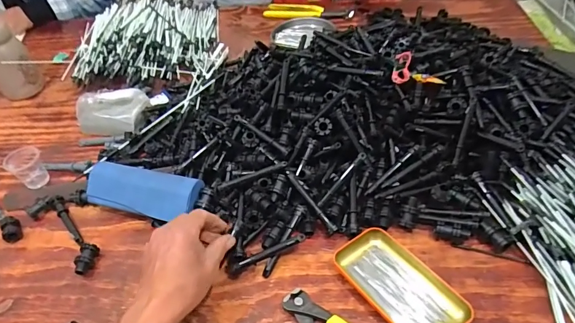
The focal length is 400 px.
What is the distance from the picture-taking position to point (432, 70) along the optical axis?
62.8cm

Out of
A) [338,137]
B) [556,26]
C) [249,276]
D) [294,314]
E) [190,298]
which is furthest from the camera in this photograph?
[556,26]

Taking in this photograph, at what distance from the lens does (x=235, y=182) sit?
528 mm

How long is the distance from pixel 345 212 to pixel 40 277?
1.306 feet

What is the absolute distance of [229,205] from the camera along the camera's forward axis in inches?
20.59

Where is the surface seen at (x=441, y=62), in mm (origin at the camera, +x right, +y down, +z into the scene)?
(234, -150, 632)

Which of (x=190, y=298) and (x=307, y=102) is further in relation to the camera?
(x=307, y=102)

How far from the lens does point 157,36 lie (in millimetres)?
843

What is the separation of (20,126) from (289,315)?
25.57 inches

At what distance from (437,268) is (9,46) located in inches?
33.44

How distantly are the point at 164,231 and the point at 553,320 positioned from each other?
0.411 meters

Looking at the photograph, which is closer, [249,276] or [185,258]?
[185,258]

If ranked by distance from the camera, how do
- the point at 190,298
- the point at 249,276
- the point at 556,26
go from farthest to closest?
1. the point at 556,26
2. the point at 249,276
3. the point at 190,298

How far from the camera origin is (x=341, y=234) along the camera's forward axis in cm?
50.5

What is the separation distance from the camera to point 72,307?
1.515 ft

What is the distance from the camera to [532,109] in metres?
0.573

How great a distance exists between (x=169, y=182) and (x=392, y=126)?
0.314 meters

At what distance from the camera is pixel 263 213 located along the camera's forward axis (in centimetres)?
51.3

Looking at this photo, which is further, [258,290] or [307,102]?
[307,102]

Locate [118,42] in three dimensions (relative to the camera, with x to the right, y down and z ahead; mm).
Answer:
(-338, -238, 809)

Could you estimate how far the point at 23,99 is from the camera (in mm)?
799

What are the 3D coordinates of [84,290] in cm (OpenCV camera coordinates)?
(-25.0, 15.8, 47.8)

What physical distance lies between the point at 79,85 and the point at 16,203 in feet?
0.975
